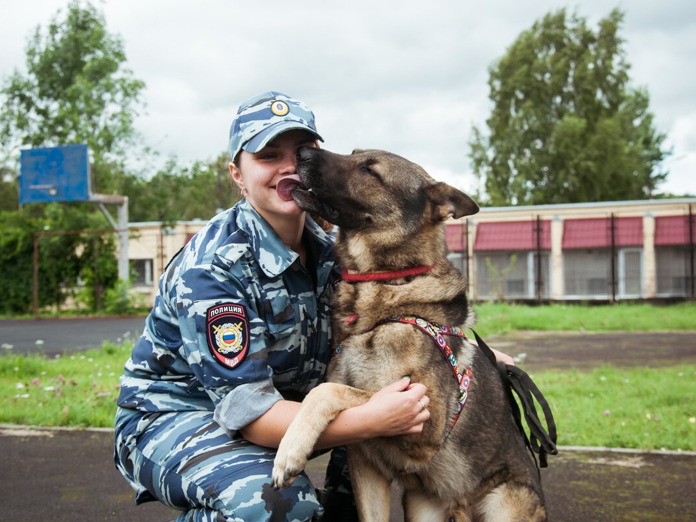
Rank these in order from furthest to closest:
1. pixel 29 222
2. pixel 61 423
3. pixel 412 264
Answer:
pixel 29 222 > pixel 61 423 > pixel 412 264

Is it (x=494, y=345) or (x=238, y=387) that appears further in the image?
(x=494, y=345)

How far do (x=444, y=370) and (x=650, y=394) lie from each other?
4379mm

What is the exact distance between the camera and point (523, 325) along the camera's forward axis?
13.8 meters

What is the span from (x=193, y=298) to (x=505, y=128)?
35781 mm

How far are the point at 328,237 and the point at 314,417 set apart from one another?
1219 mm

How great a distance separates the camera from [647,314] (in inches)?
640

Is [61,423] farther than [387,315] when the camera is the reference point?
Yes

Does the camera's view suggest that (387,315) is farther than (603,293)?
No

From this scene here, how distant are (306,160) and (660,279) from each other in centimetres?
2656

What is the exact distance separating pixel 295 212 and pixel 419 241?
0.61 metres

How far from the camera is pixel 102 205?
23.1 m

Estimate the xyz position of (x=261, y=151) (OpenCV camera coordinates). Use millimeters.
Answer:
(-374, -476, 2878)

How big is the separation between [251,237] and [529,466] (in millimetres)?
1611

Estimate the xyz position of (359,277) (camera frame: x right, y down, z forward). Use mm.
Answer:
(53, 74, 3016)

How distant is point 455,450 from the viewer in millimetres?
2789

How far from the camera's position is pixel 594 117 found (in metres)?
35.8

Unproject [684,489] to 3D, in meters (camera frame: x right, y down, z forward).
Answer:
(2.01, 1.37, 3.99)

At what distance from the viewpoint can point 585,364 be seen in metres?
8.51

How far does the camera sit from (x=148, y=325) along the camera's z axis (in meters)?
2.92

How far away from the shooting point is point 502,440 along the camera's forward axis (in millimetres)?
2937

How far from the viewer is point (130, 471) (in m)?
2.83

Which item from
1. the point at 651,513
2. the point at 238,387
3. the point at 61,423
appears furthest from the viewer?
the point at 61,423
